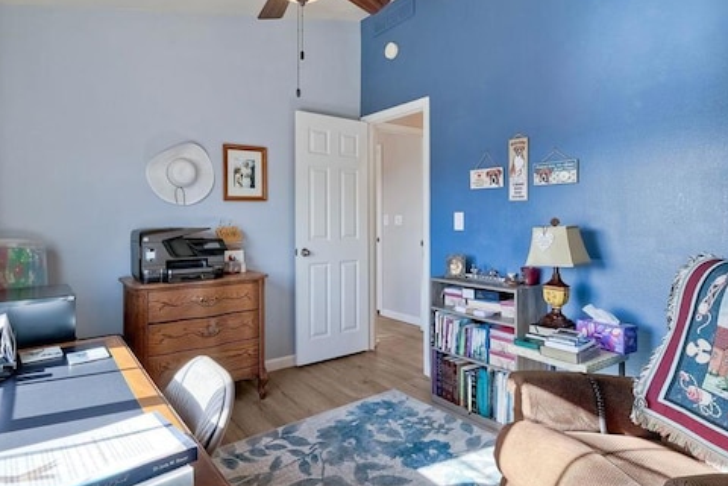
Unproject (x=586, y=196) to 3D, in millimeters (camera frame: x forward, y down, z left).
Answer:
(2434, -248, -1168)

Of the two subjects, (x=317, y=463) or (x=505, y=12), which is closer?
(x=317, y=463)

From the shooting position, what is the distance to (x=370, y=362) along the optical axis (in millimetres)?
3801

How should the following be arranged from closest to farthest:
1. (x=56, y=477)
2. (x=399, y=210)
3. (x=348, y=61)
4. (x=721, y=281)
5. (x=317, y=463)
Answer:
(x=56, y=477), (x=721, y=281), (x=317, y=463), (x=348, y=61), (x=399, y=210)

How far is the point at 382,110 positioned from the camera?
12.2ft

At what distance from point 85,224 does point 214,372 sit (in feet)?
6.88

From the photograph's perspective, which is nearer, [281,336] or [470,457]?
[470,457]

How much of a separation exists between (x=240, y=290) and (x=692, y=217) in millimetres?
2501

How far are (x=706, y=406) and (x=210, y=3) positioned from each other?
336cm

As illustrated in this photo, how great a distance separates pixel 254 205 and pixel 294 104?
2.90 feet

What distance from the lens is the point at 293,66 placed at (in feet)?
11.8

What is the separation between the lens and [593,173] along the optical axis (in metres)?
2.40

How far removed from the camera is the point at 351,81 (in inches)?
154

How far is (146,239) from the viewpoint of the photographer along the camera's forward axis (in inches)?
110

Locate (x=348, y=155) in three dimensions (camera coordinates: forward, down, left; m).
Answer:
(3.80, -0.73, 0.13)

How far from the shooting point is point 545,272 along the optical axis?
2.65 m

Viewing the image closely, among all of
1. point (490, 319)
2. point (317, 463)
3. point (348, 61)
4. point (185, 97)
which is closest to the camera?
point (317, 463)

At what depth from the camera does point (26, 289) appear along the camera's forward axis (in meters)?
2.13

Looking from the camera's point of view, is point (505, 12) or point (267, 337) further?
point (267, 337)

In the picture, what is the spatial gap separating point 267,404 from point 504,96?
7.95 feet

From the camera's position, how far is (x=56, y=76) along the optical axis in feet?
9.01

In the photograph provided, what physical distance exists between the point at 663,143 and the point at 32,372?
265cm

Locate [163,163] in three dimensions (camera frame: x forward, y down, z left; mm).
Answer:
(3080, -543, 1362)
